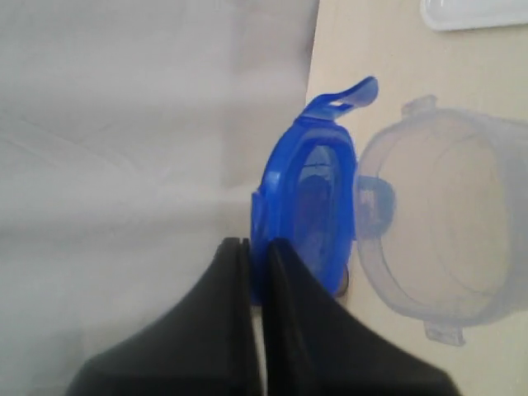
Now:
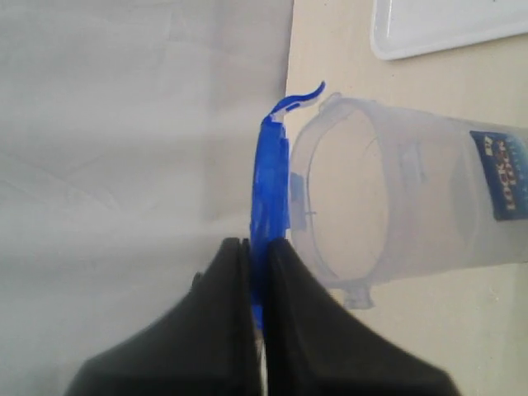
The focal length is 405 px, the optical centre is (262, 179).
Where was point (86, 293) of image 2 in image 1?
[106, 260]
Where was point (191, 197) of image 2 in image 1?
[212, 166]
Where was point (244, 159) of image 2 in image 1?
[266, 127]
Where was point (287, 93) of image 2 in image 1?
[314, 59]
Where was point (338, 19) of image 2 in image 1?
out of view
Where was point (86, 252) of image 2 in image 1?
[106, 220]
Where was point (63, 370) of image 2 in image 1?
[86, 334]
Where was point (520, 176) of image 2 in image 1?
out of view
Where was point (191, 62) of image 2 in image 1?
[213, 20]
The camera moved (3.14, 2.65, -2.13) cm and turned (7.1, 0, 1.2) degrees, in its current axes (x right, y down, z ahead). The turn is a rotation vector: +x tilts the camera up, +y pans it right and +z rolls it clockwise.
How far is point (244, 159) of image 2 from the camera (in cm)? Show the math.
In image 1: (266, 127)
Lens distortion: small
Without the rotation = (266, 127) rotated by (-7.1, 0, -1.2) degrees = (265, 177)
Parallax in x = 265 - 244 = 21 px
Pixels from centre = 265 - 262 = 3 px
Depth = (focal length * move right - pixels from centre * move ahead) / parallax = (405 * 3.14 - 3 * (-2.13)) / 21 = (1271.7 - (-6.39)) / 21 = 1278.09 / 21 = 60.9 cm
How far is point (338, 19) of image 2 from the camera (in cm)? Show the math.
In image 1: out of view, so can't triangulate
Estimated depth ~ 47.3 cm
